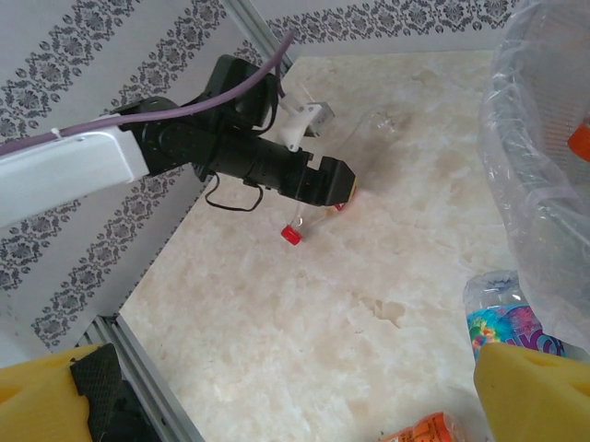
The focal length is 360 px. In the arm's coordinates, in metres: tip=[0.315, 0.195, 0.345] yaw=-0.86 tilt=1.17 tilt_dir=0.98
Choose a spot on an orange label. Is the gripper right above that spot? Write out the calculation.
Orange label: pixel (430, 428)
Spot straight below the gripper: below the image
Gap right in the image: about -0.039 m
Gap up in the image: about 0.016 m
Image right, in the arm's axes = (cos(yaw), sin(yaw)) = (cos(-0.86), sin(-0.86)) = (0.652, -0.758)
Image up, in the arm's axes = (-sin(yaw), cos(yaw)) = (0.758, 0.652)
Move = gap right * image right + gap up * image up = -0.039 * (0.652, -0.758) + 0.016 * (0.758, 0.652) = (-0.013, 0.040) m
Goal = tip + move = (0.315, 0.195) + (-0.013, 0.040) = (0.302, 0.235) m
Distance to move = sqrt((-0.013)^2 + 0.040^2) = 0.042 m
Lined up (within 0.02 m)? 0.042 >= 0.02, so no
